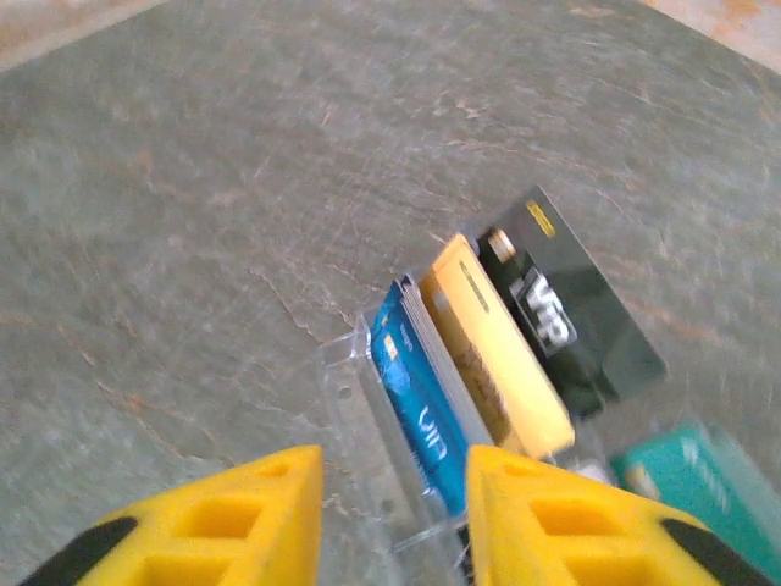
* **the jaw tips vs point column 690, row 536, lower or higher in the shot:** higher
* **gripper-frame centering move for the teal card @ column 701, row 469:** right: 8.7cm, down: 3.4cm
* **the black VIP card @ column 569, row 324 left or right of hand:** right
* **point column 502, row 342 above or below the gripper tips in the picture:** above
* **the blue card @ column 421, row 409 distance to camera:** 20.2cm
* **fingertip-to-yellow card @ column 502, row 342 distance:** 9.7cm
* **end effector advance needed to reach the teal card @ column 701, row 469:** 3.1cm
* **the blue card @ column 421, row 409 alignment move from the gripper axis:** right: 1.1cm, down: 6.2cm
